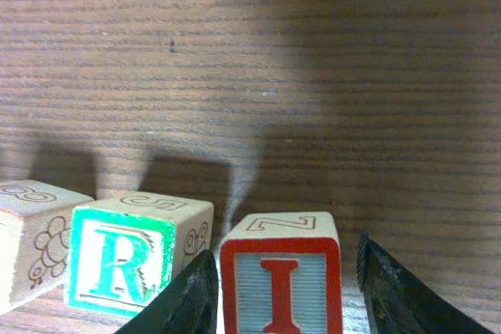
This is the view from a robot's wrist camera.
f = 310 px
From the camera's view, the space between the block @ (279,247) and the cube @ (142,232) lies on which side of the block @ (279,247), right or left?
left
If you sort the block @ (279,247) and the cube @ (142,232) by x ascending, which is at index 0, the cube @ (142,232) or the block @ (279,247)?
the cube
